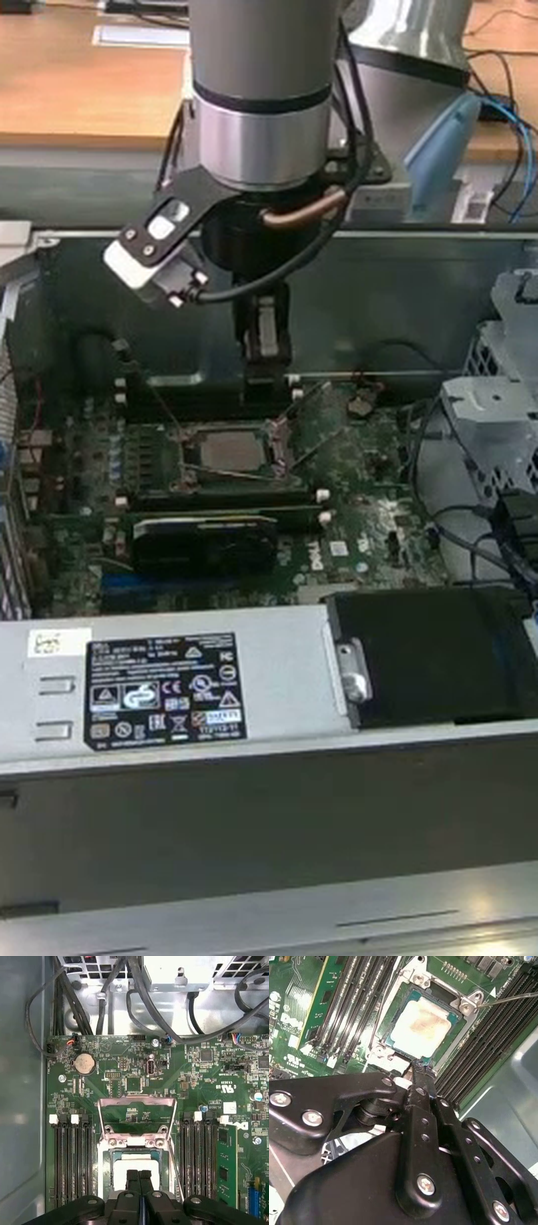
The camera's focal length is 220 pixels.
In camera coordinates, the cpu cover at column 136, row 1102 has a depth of 22.4 cm.
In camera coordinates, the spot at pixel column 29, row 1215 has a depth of 18.7 cm.
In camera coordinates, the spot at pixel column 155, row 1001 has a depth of 24.4 cm.
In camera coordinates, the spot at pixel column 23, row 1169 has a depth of 17.7 cm.
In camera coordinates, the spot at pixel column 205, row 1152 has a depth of 21.9 cm.
